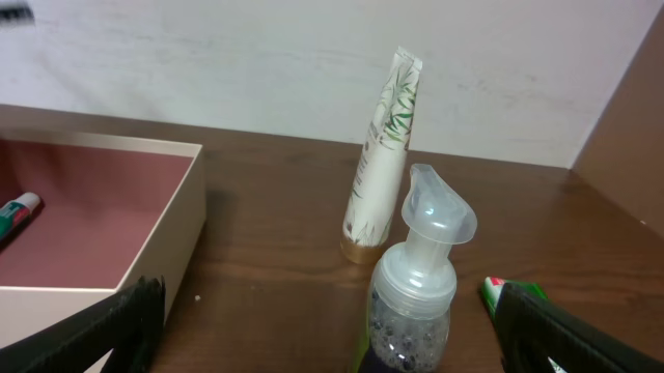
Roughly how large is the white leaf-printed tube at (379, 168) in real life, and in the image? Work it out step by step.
Actual size ~ 20.7 cm
Edges: (357, 262), (408, 52)
Apparent size = sqrt((408 - 357)**2 + (262 - 52)**2) = 216 px
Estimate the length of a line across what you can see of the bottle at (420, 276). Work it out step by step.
Actual size ~ 4.1 cm
Edges: (377, 265), (455, 285)
Apparent size = sqrt((455 - 377)**2 + (285 - 265)**2) = 81 px
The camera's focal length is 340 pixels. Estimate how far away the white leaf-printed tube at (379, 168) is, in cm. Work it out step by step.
Depth = focal length * actual size / apparent size = 340 * 20.7 / 216 = 32.6 cm
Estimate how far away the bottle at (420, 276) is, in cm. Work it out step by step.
Depth = focal length * actual size / apparent size = 340 * 4.1 / 81 = 17.2 cm
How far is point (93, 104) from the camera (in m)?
0.57
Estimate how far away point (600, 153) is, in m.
0.61
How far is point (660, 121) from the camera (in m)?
0.52
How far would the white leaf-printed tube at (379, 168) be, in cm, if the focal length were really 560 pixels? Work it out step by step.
Depth = focal length * actual size / apparent size = 560 * 20.7 / 216 = 53.7 cm
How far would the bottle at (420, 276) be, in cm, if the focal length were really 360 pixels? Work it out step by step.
Depth = focal length * actual size / apparent size = 360 * 4.1 / 81 = 18.2 cm
